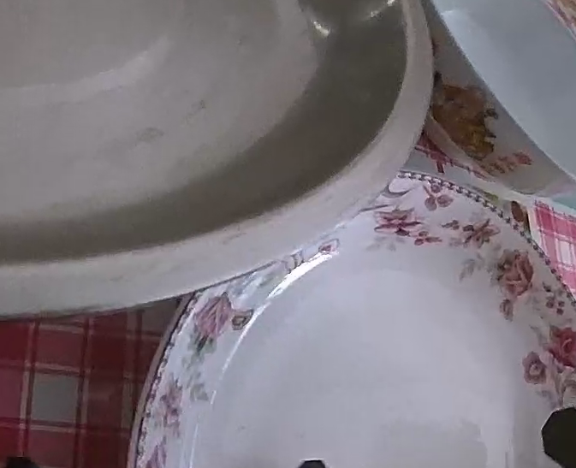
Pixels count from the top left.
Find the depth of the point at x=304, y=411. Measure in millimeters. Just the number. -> 143
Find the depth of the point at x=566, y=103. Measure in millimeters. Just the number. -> 215
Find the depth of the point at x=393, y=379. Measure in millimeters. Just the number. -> 159
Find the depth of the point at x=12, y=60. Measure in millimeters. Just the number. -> 118
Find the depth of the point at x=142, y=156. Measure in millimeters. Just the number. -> 125
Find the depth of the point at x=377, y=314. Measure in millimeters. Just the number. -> 162
